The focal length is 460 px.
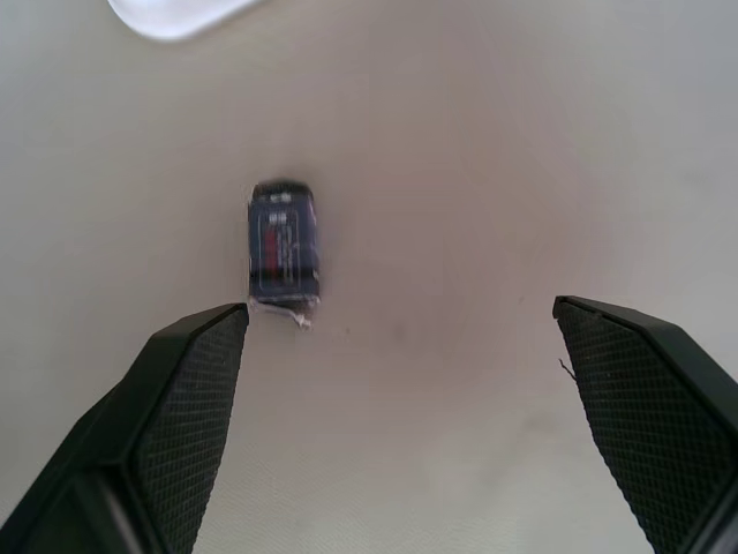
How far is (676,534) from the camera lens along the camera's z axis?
0.063 meters

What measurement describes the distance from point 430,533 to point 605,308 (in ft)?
0.224

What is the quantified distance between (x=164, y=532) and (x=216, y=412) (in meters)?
0.022

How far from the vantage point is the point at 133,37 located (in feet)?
0.464

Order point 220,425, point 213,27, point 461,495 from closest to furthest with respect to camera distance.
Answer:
1. point 220,425
2. point 461,495
3. point 213,27

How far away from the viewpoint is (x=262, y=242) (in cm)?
12.1

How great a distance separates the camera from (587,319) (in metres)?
0.089

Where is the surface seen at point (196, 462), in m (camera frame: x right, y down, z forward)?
(-0.026, 0.029, 0.071)

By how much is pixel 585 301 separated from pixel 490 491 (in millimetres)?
50

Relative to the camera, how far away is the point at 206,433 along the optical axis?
75 mm

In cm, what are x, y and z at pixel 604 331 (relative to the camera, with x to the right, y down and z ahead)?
(4.4, 1.0, 8.3)

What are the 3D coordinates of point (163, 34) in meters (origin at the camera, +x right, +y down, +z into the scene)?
(-0.062, -0.075, 0.140)

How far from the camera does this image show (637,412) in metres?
0.072

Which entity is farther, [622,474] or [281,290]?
[281,290]

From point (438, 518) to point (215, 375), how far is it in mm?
68

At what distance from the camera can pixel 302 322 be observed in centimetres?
12.5

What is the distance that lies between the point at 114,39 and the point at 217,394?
0.408 ft

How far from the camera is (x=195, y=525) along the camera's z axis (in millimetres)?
70

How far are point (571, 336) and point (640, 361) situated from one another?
0.076 ft

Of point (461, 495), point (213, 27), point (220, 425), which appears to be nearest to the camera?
point (220, 425)

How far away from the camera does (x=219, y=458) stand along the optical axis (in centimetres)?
8.2

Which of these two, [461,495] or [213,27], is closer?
[461,495]
